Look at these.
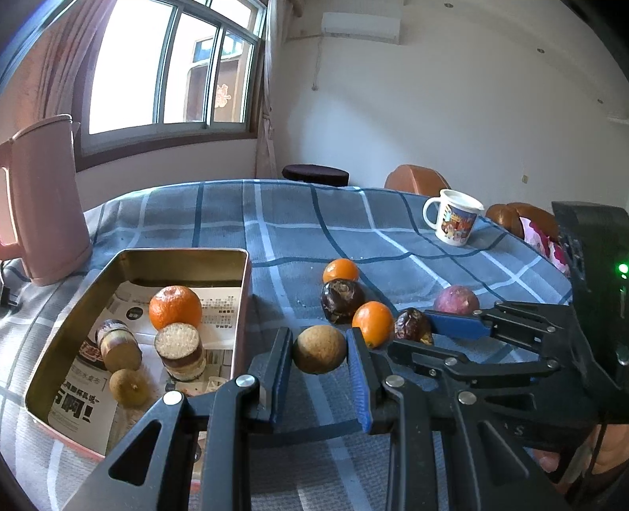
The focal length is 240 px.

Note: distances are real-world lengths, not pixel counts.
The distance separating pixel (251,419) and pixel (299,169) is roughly 2.25 m.
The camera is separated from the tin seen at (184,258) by 0.22 m.
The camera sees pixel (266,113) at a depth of 2.11 m.
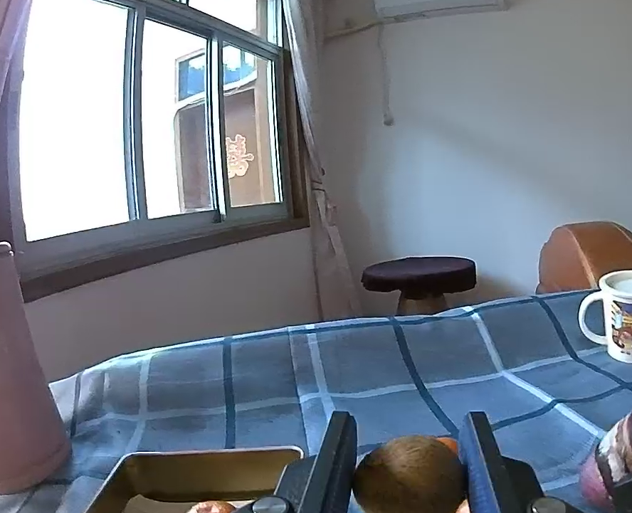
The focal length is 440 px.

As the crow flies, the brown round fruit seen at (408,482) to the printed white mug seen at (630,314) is 0.46 m.
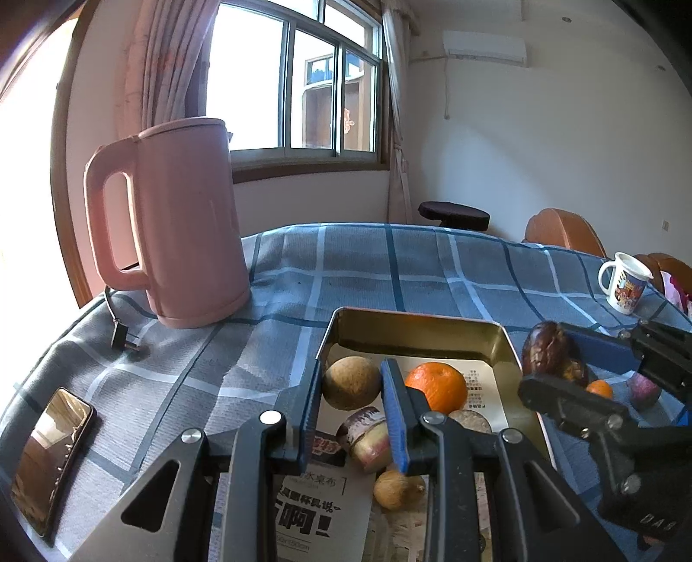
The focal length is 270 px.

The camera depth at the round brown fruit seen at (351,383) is 0.11 m.
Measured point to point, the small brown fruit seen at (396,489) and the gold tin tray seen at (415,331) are 0.14 m apart.
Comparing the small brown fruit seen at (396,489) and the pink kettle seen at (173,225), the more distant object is the pink kettle.
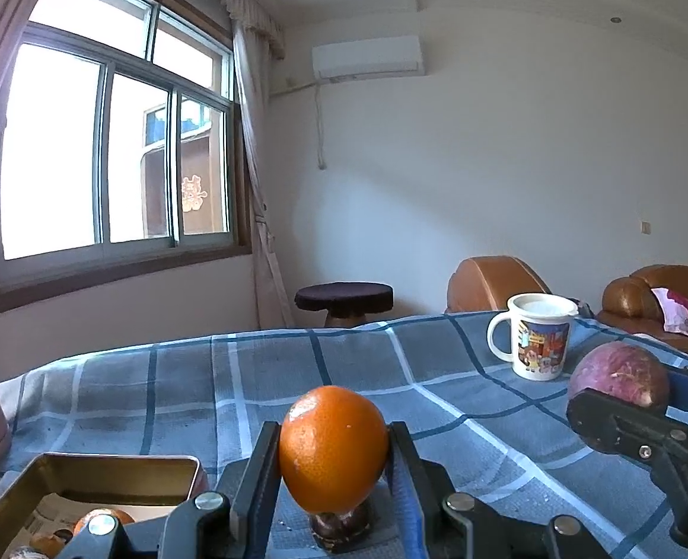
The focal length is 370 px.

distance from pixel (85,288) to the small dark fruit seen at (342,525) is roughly 1.35 m
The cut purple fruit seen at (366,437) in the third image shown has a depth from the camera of 0.13 m.
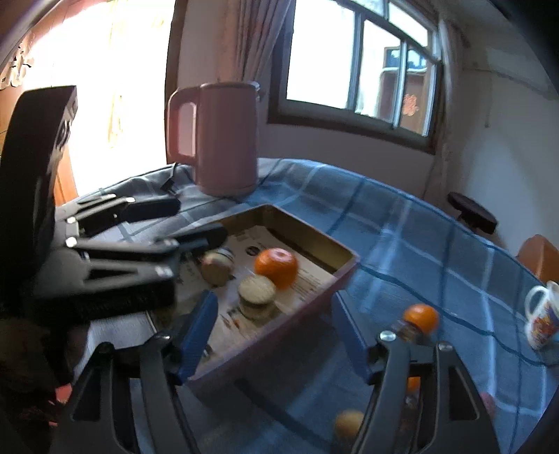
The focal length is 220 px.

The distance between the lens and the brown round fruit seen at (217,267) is 0.21 m.
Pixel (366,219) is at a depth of 0.35 m.
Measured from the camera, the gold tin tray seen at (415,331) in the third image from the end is 0.23 m away.
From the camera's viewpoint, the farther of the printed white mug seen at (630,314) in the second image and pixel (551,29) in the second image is pixel (551,29) in the second image.
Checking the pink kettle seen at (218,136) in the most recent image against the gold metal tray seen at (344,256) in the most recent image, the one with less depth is the gold metal tray.
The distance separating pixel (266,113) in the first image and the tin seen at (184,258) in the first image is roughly 2.40 m.
